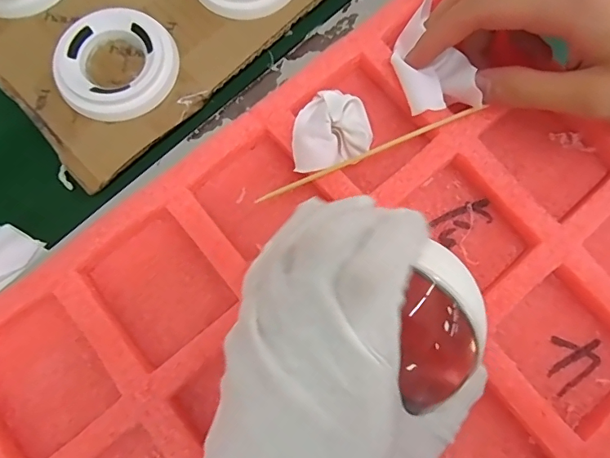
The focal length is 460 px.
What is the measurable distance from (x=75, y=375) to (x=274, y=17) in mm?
236

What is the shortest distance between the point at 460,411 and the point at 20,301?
21.7cm

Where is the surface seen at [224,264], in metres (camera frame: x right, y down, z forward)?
(-0.041, 0.018, 0.237)

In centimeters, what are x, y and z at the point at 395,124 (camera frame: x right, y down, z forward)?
(5.3, -6.1, 26.4)

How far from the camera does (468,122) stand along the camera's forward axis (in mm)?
248

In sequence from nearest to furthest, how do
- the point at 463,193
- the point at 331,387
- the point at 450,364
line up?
1. the point at 331,387
2. the point at 450,364
3. the point at 463,193

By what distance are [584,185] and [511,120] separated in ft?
0.182

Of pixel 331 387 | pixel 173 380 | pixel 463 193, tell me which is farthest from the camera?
pixel 463 193

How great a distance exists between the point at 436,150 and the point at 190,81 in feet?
0.504

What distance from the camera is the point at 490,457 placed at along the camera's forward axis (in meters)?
0.226

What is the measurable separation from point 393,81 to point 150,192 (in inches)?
5.74

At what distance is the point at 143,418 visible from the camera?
21.8cm

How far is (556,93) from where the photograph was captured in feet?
0.714

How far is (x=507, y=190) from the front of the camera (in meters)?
0.242

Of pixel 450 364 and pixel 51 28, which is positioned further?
pixel 51 28

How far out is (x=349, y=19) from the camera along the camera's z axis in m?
0.296

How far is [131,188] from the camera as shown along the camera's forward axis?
26.9 cm

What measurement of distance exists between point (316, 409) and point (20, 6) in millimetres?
301

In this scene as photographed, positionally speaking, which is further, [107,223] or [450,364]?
[107,223]

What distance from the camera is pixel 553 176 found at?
25.8 centimetres

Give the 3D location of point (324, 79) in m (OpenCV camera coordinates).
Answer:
(0.011, -0.084, 0.256)

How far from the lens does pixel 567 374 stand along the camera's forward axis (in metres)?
0.235

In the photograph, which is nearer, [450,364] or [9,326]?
[450,364]
